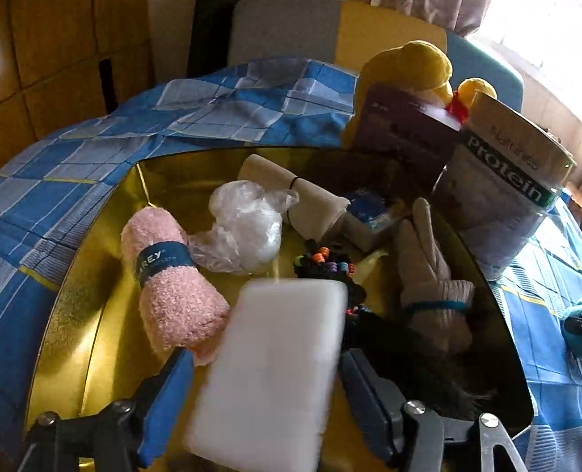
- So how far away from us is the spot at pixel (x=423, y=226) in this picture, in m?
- 0.188 meters
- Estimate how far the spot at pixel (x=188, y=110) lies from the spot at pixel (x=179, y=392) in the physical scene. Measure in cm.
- 55.1 centimeters
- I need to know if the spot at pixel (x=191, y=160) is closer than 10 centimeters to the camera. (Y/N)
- N
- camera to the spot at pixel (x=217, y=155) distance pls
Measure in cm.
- 26.0 centimeters
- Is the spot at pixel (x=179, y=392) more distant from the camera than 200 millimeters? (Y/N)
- N
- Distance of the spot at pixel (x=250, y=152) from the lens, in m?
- 0.263 meters
